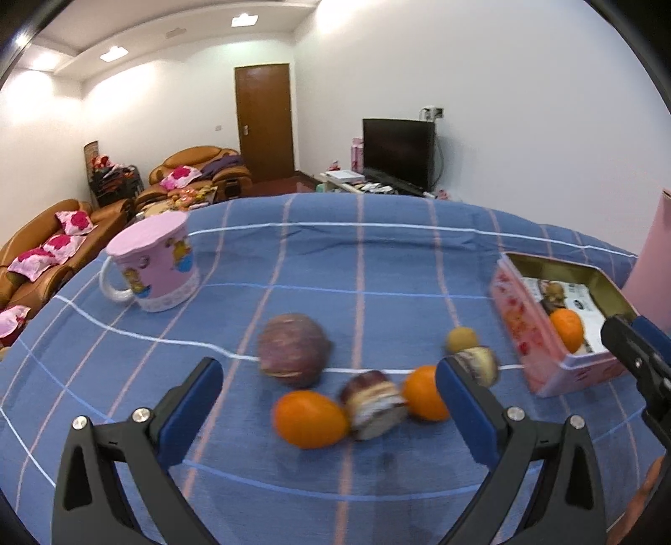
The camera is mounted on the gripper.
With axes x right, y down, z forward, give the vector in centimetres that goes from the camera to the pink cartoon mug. -16.6, -3.2, 20.0
